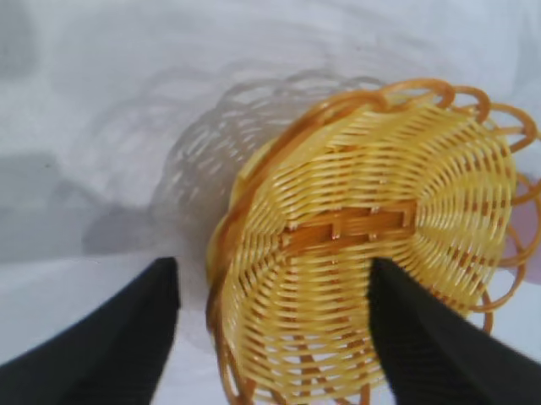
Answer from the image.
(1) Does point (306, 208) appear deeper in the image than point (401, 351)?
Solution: Yes
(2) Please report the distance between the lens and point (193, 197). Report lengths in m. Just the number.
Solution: 0.163
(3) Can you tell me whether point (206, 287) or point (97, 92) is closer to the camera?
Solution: point (97, 92)
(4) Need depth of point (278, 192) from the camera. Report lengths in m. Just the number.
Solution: 0.157
